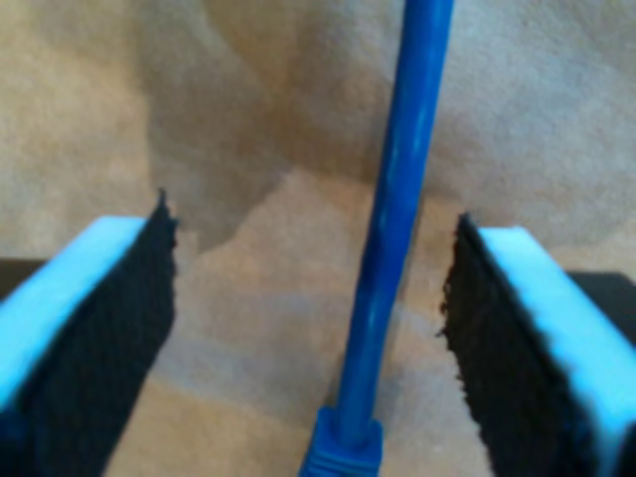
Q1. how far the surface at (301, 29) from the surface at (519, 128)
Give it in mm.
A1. Roughly 39 mm in a straight line.

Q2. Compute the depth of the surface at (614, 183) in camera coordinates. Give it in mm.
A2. 100 mm.

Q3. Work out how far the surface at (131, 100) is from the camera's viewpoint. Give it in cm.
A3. Somewhere near 11 cm.

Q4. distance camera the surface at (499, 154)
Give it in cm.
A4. Around 10 cm.

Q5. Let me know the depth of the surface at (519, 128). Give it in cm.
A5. I'd say 10 cm.

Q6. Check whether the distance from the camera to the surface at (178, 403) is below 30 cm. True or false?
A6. true

